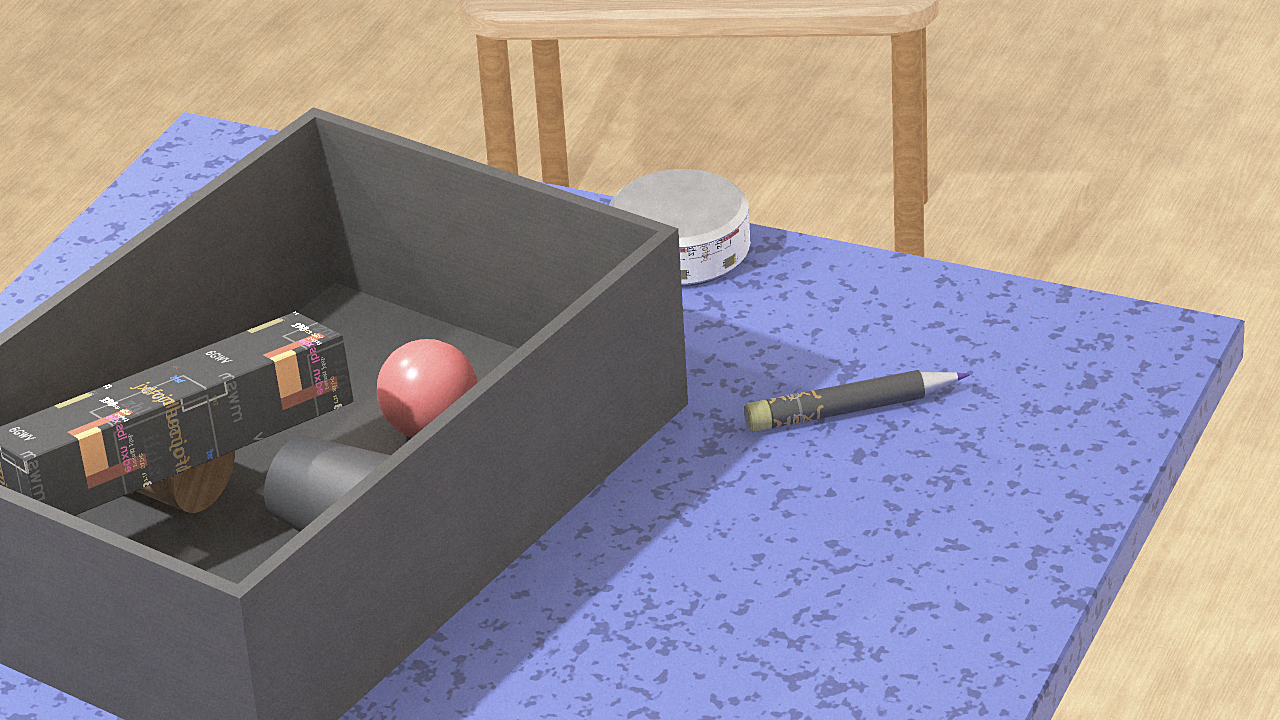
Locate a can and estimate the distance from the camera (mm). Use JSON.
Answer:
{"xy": [697, 218], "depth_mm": 2222}

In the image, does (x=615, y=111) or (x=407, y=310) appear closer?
(x=407, y=310)

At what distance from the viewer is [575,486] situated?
2049mm

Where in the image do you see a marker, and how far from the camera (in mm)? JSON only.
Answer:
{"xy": [845, 398], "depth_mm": 2101}

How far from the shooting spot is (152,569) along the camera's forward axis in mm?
1841

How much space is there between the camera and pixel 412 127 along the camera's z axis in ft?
13.481

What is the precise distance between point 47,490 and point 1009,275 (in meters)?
0.609

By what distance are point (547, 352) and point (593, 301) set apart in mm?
44

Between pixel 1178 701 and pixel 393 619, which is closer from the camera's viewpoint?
pixel 393 619

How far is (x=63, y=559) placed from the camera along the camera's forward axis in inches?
74.11

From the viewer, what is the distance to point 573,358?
200.6 centimetres

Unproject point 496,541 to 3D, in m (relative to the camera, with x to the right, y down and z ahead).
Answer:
(-0.077, 0.097, 1.996)

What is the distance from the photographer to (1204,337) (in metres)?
2.155

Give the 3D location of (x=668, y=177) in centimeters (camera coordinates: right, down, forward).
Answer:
(1.7, -11.1, 226.2)

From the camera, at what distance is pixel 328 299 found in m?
2.230

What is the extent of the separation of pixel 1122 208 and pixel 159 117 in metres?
1.080

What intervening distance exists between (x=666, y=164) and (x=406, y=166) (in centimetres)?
187.5

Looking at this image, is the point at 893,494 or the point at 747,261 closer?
the point at 893,494

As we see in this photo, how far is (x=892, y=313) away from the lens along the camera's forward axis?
2191 mm
